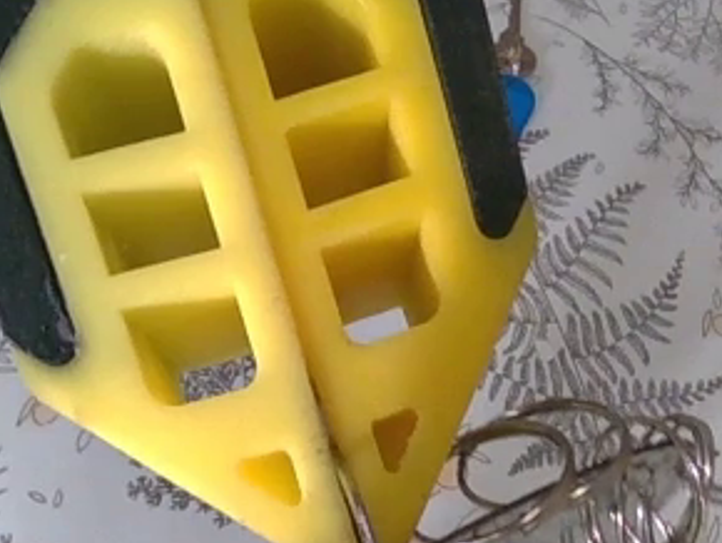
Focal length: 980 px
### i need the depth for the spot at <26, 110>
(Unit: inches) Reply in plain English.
Relative to the camera, the spot at <26, 110> sits at a depth of 3.4 in.

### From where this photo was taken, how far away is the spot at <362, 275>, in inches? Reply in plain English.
The camera is separated from the spot at <362, 275> by 3.9 in.

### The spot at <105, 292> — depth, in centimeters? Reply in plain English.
In this image, the depth of the spot at <105, 292> is roughly 8.9 cm.

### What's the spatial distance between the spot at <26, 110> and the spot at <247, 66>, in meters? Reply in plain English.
A string stretched from the spot at <26, 110> to the spot at <247, 66> would measure 0.020 m.

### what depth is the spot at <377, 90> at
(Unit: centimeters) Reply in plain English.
The distance from the camera to the spot at <377, 90> is 9.1 cm.

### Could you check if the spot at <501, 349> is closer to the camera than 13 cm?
No.

